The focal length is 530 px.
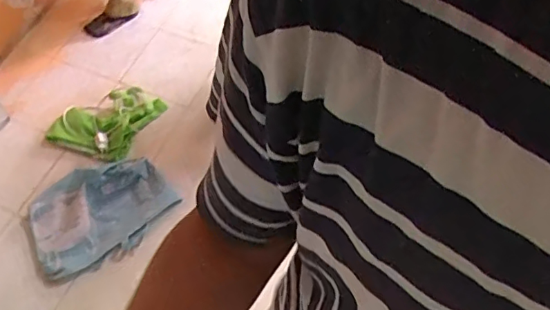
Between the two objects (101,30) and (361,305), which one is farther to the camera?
(101,30)

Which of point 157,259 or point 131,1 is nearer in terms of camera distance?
point 157,259

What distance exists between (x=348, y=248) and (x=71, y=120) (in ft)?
6.080

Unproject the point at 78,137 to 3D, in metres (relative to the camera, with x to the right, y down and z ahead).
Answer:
(-0.728, -0.065, 1.948)

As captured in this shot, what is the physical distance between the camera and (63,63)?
2012 mm

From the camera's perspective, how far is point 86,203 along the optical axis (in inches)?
66.99

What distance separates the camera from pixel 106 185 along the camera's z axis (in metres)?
1.752

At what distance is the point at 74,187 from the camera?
1.737 m

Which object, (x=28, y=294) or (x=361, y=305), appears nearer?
(x=361, y=305)

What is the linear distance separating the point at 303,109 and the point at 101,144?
170.0 centimetres

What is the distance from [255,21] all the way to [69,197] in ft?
5.253

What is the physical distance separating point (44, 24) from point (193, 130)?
37.82 inches

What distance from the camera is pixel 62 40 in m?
2.452

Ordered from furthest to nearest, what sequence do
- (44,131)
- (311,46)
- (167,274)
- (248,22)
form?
1. (44,131)
2. (167,274)
3. (248,22)
4. (311,46)

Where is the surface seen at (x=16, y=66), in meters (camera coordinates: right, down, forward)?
(-1.081, -0.372, 2.202)

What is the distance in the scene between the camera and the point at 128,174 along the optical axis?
1.789 meters

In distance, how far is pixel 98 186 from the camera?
1.747m

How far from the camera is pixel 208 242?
1.483ft

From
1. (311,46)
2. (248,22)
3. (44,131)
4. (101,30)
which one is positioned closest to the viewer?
(311,46)

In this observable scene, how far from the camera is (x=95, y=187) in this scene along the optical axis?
174.5cm

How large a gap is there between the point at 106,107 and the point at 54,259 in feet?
1.951

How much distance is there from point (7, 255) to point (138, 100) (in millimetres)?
688

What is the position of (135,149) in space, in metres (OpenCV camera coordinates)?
(-0.496, -0.021, 1.865)
